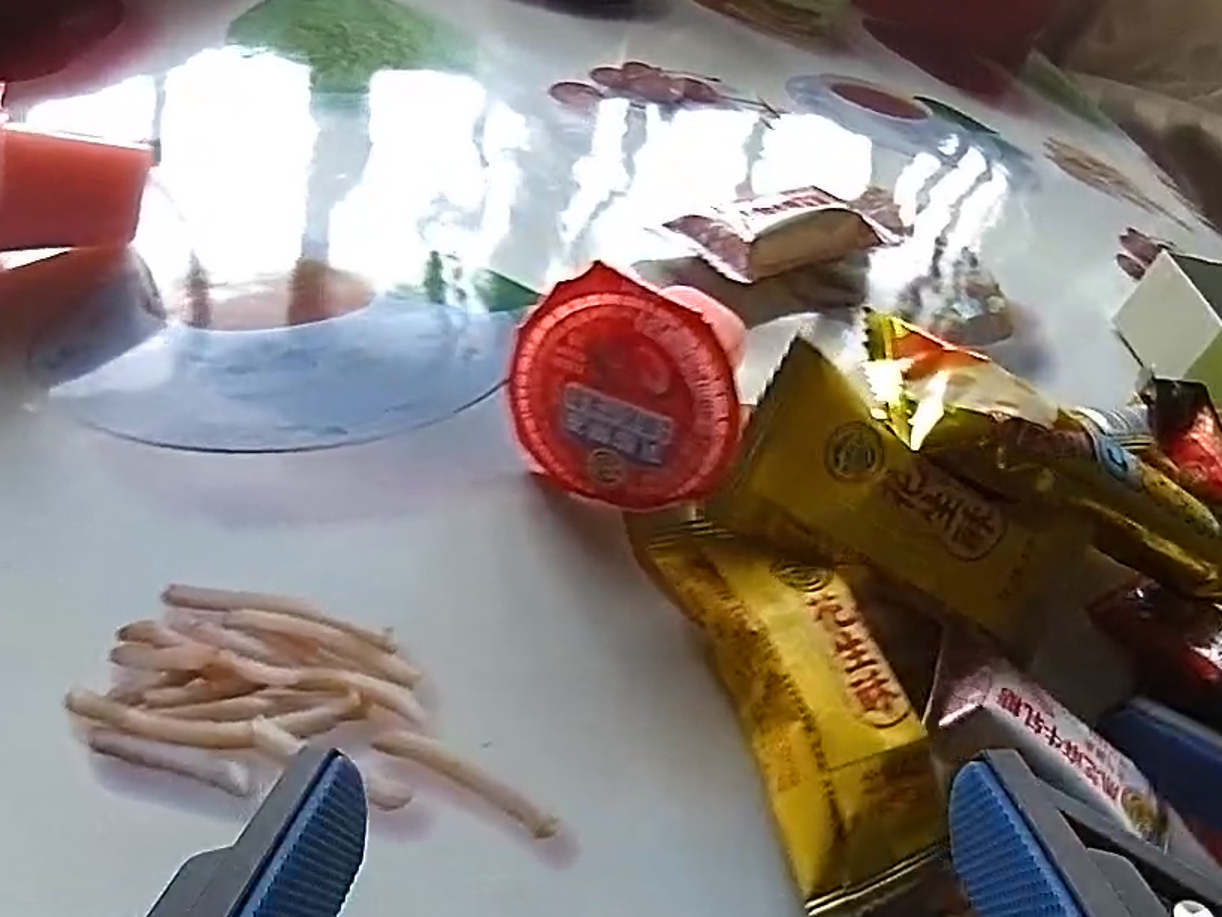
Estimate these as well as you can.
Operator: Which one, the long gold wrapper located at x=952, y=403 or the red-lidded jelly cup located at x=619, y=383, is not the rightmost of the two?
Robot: the red-lidded jelly cup
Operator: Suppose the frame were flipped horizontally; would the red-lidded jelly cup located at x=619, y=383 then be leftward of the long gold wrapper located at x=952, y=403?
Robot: no
